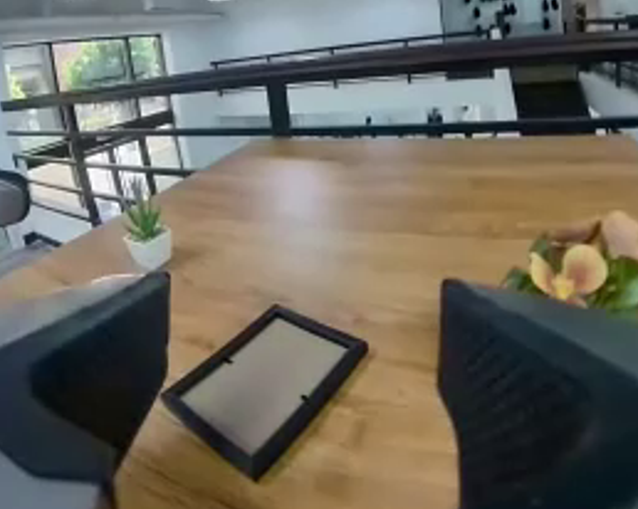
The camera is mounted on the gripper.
- pixel [347, 359] camera range: 35.1 cm
- depth to pixel [293, 411]: 31.3 cm
- pixel [404, 97] camera range: 521.4 cm
